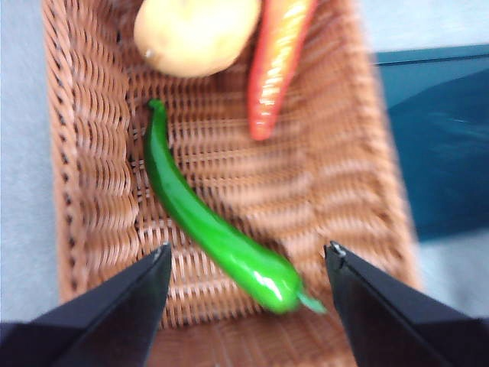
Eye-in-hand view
The alignment correction needed for the potato in the gripper's frame is 3.5 cm to the left and 8.3 cm up.
In the gripper's forward direction, the gap from the tips to the pepper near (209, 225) measures 8.3 cm.
To grasp the pepper, the jaws have to slide left.
Seen from the camera, the potato lies at a depth of 22.6 cm.
